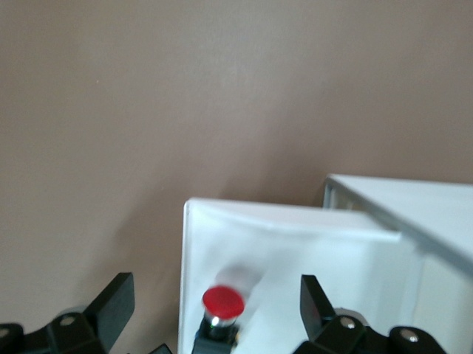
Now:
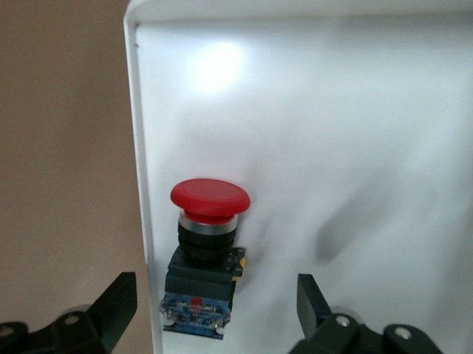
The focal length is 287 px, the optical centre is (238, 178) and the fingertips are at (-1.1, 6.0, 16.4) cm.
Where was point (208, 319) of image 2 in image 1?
out of view
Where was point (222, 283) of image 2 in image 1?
[225, 351]
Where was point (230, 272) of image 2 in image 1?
[230, 344]
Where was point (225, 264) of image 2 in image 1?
[227, 339]
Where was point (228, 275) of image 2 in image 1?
[229, 345]
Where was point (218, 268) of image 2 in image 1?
[224, 340]
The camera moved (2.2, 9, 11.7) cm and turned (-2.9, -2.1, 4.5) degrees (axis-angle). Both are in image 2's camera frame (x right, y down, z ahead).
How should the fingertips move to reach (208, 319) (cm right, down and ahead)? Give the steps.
Match in image 1: out of view, so can't triangulate
Depth by eye ≈ 18.2 cm
Right of the camera ≈ -1.9 cm
Down from the camera ≈ 9.1 cm
Offset = (right, down, depth) − fingertips = (-1.9, 9.1, 18.2) − (-1.1, 6.0, 16.4) = (-0.8, 3.1, 1.8) cm
Would closing now pinch that exact spot? no
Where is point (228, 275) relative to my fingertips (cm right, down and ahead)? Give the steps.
Match in image 1: (229, 345)
Lens distortion: small
With the camera's turn undone = (229, 345) rotated by (2.9, 2.1, -4.5) degrees = (252, 326)
Parallax in y = 326 − 275 = 51 px
Pixels from centre = 326 − 178 = 148 px
Depth = (focal length × move down − pixels from centre × move ahead) ÷ parallax = (287 × 9 − 148 × 11.7) ÷ 51 = (2583 − 1731.6) ÷ 51 = 851.4 ÷ 51 = 16.7 cm
Right of the camera = (x − centre x) × depth ÷ focal length = (228 − 238) × 16.7 ÷ 287 = -0.6 cm
Down from the camera = (y − centre y) × depth ÷ focal length = (275 − 178) × 16.7 ÷ 287 = 5.6 cm
Offset = (right, down, depth) − fingertips = (-0.6, 5.6, 16.7) − (-1.1, 6.0, 16.4) = (0.5, -0.4, 0.3) cm
Would closing now pinch that exact spot? yes
